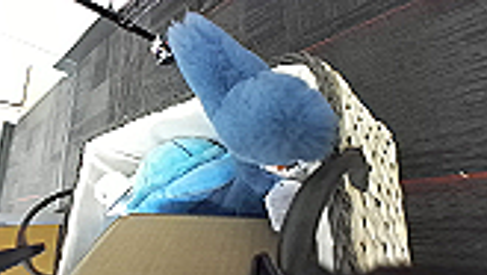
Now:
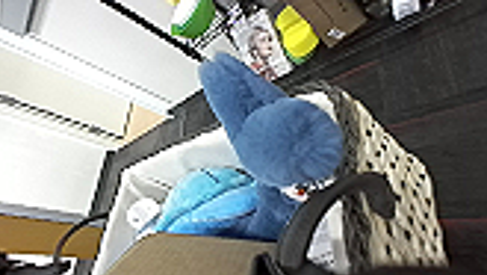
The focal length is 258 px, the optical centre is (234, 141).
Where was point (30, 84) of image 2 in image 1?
out of view
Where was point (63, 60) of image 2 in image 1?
out of view
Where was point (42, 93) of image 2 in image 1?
out of view
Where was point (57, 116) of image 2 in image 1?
out of view
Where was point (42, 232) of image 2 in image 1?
out of view
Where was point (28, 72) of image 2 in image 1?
out of view
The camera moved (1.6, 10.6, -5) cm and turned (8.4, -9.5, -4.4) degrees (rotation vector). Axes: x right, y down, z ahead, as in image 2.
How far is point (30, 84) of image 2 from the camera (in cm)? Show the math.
Same point in image 1: out of view, so can't triangulate
Estimated depth ≈ 268.5 cm
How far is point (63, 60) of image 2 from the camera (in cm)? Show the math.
Same point in image 1: out of view, so can't triangulate
Estimated depth ≈ 172.3 cm
